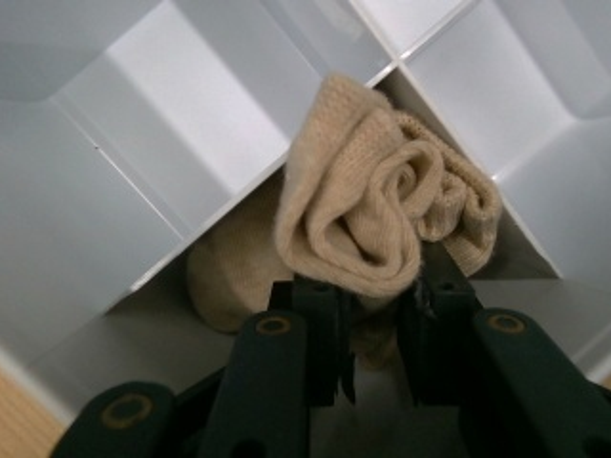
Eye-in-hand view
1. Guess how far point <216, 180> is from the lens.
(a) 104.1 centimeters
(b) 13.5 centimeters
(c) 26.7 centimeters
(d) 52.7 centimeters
(b) 13.5 centimeters
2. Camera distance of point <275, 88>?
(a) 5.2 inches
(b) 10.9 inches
(a) 5.2 inches
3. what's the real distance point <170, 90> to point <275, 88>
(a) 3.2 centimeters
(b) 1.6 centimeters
(a) 3.2 centimeters
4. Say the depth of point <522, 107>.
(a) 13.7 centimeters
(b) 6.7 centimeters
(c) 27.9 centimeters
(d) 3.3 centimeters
(a) 13.7 centimeters
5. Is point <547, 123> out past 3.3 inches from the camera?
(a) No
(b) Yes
(b) Yes
